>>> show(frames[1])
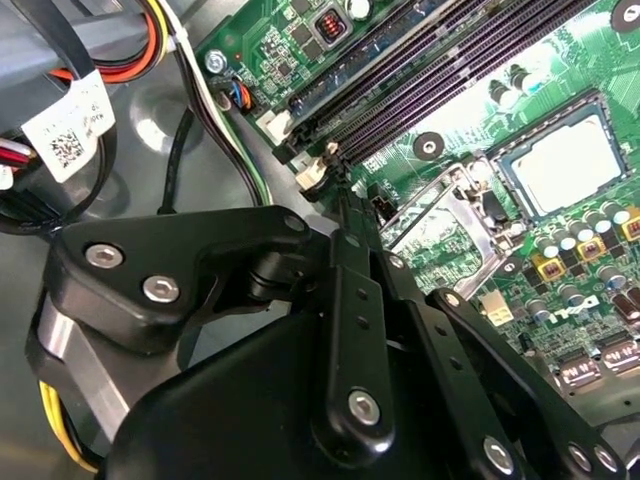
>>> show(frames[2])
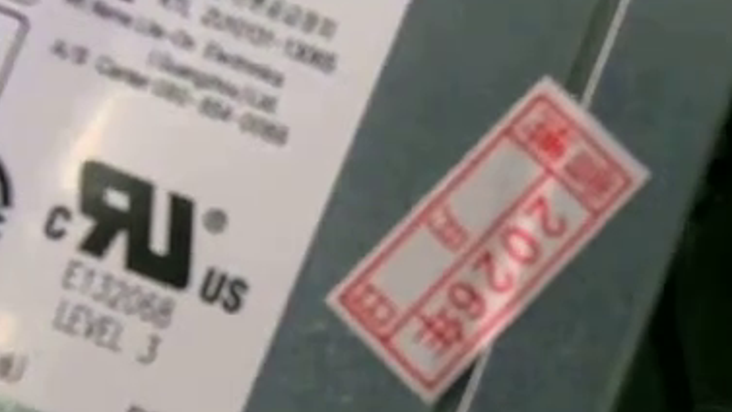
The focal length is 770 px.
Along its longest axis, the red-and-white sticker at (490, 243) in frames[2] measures 1.5 cm.
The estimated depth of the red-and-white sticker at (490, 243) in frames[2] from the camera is 3.6 cm.
